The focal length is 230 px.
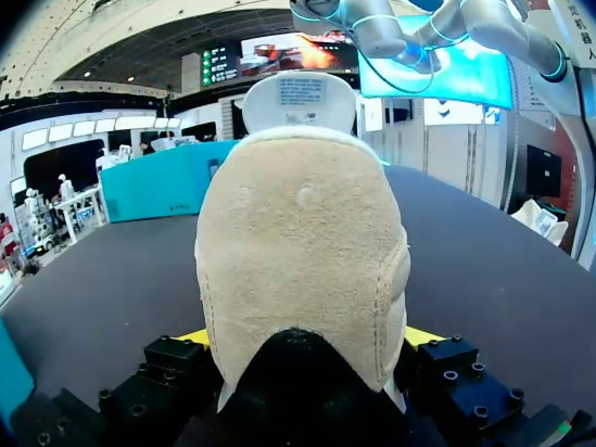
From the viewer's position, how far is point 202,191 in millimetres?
445

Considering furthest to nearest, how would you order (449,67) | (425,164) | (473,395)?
(425,164), (449,67), (473,395)

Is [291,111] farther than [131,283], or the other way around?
[131,283]

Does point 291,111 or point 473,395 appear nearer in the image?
point 473,395

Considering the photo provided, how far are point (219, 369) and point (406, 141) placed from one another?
6060 mm

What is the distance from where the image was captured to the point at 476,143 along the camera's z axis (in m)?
2.65

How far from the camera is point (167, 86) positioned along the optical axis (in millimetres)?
5647

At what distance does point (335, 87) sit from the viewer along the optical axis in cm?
13.5

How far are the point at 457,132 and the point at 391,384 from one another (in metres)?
4.43

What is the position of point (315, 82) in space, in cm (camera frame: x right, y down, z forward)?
(1.0, -9.6, 13.6)

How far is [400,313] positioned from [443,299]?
0.433 feet

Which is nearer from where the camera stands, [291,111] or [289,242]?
[289,242]

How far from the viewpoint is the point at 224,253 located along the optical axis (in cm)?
6.1

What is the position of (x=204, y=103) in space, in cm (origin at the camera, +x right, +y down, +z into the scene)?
(-305.9, -391.3, 629.9)

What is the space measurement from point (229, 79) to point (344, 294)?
299.50 inches

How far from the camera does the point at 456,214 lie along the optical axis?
0.34 meters

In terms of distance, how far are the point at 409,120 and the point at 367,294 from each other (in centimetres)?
607.2

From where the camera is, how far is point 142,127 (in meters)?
5.30

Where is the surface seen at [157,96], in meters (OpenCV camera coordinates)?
(-4.630, -4.238, 5.649)

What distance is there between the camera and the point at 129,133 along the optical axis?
4871mm

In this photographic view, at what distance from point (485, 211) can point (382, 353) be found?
1.561 ft

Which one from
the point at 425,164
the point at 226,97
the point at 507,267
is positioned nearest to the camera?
the point at 507,267

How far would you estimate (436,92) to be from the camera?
106.7 cm
